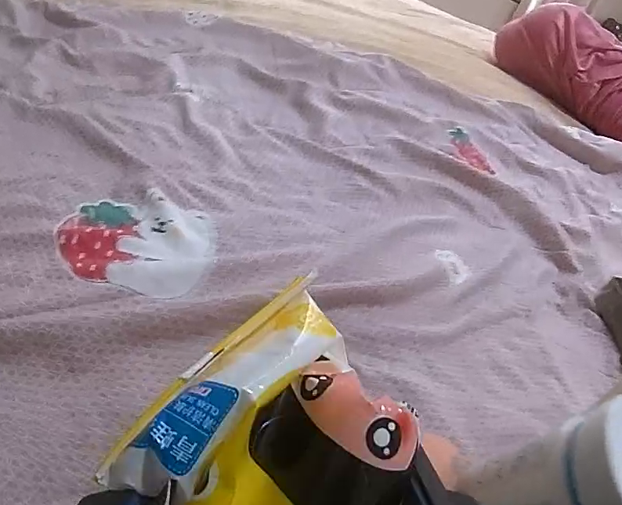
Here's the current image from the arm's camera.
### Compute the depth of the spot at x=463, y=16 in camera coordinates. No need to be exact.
274 cm

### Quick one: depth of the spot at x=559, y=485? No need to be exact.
14 cm

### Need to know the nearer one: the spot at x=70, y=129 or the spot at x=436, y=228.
The spot at x=70, y=129

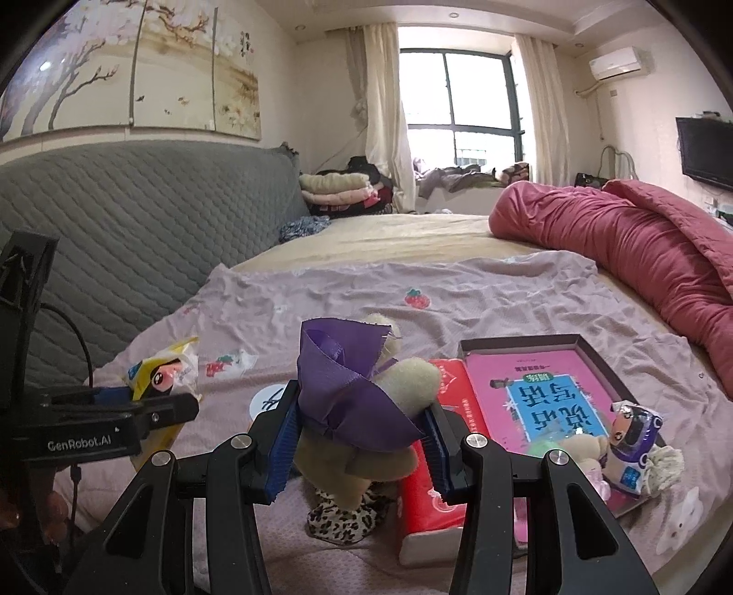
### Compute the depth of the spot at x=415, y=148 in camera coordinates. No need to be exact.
311 cm

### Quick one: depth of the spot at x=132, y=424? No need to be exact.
9 cm

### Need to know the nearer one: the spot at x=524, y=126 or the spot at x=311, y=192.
The spot at x=311, y=192

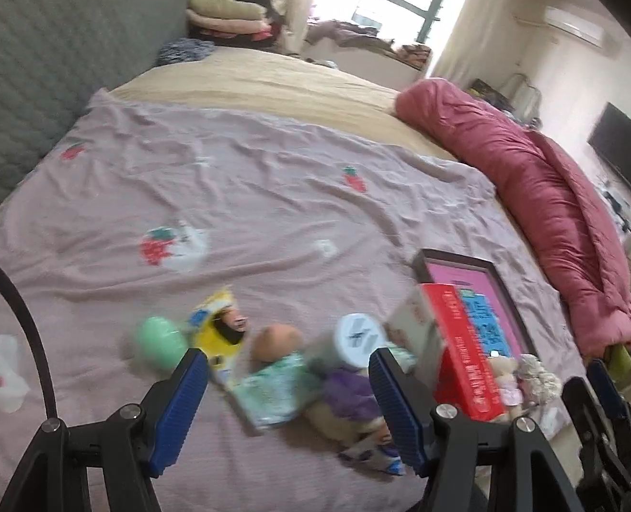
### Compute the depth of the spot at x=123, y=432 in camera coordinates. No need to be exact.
6 cm

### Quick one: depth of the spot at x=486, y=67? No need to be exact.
249 cm

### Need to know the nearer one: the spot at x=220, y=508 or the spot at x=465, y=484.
The spot at x=465, y=484

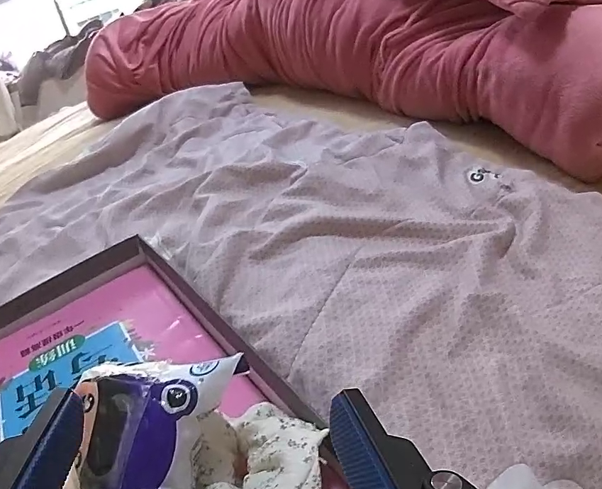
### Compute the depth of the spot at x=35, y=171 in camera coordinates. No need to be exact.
84 cm

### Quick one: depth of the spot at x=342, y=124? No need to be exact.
60 cm

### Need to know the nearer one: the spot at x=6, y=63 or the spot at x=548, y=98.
The spot at x=548, y=98

